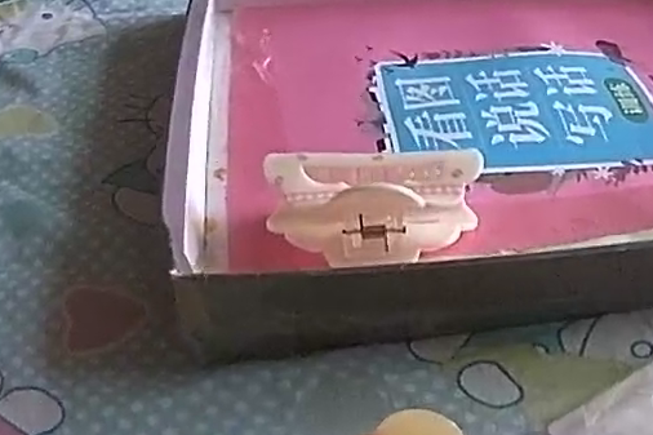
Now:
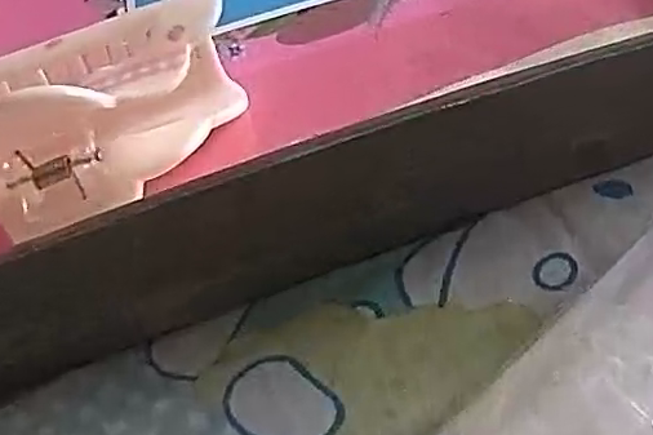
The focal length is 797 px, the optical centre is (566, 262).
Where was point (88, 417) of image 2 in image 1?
[373, 371]
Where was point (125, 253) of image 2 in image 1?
[437, 285]
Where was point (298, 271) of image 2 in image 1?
[507, 320]
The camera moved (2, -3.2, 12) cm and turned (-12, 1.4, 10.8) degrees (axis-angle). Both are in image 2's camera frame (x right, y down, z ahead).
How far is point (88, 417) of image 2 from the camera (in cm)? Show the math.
Match in image 1: (373, 371)
Lens distortion: too large to triangulate
Estimated depth ≈ 11.9 cm
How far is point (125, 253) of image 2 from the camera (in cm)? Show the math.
Match in image 1: (437, 285)
Lens distortion: too large to triangulate
Estimated depth ≈ 10.7 cm
